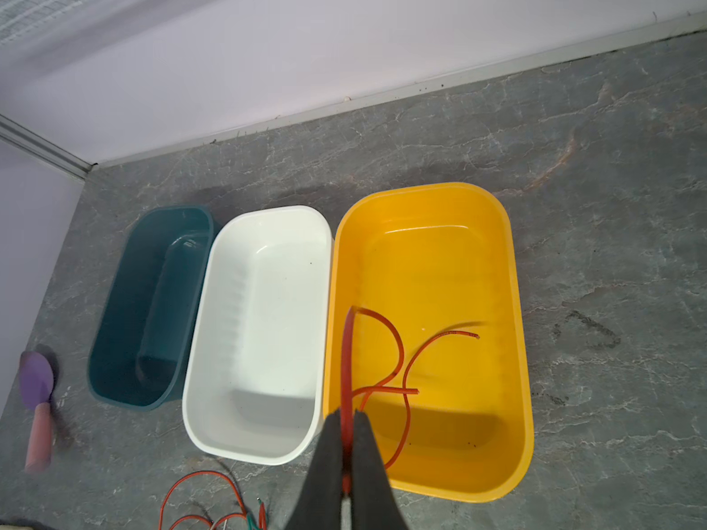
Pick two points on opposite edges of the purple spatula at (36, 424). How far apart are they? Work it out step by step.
Actual span ≈ 19.5 cm
Edge pixels: (36, 352), (36, 472)
Span in the image = 472 − 352 = 120 px
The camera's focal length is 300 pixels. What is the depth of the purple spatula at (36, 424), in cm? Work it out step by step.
Depth = focal length × actual span ÷ span in the image = 300 × 19.5 ÷ 120 = 48.8 cm
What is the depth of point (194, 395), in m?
0.331
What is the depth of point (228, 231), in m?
0.379
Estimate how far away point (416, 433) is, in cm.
29.1
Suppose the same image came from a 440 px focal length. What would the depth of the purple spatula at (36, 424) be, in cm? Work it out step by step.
Depth = focal length × actual span ÷ span in the image = 440 × 19.5 ÷ 120 = 71.5 cm
